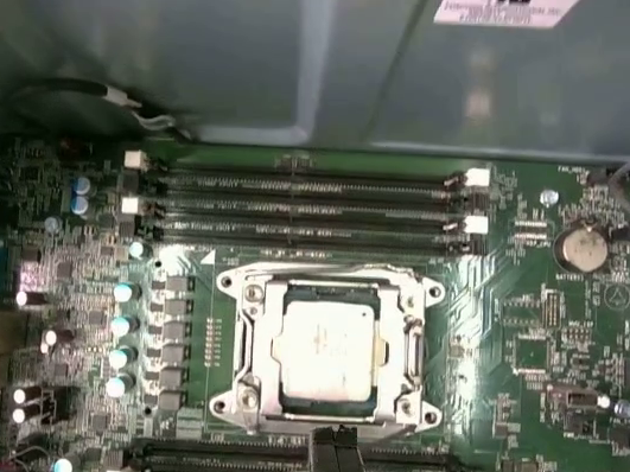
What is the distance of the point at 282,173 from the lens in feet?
0.711

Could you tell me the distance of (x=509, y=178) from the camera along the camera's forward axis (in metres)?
0.225

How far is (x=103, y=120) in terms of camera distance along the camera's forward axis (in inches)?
7.74

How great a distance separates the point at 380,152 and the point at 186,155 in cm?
8.9

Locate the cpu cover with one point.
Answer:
(324, 292)

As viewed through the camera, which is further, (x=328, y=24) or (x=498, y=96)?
(x=498, y=96)

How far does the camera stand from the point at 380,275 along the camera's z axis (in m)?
0.214

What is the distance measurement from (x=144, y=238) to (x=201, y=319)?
44mm

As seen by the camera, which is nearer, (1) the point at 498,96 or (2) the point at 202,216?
(1) the point at 498,96

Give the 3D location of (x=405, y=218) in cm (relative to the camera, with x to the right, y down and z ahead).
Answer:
(4.1, -0.8, 21.8)

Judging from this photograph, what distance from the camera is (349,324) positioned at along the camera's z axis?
20.4 cm

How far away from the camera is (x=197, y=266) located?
0.211m

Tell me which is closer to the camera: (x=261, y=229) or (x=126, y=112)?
(x=126, y=112)

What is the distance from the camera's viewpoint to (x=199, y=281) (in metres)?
0.211

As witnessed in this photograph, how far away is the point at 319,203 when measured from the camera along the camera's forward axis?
217 millimetres

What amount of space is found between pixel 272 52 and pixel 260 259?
0.094 meters

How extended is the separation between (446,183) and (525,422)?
11.4cm

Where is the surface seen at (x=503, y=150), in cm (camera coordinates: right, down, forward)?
(8.4, -3.8, 21.7)
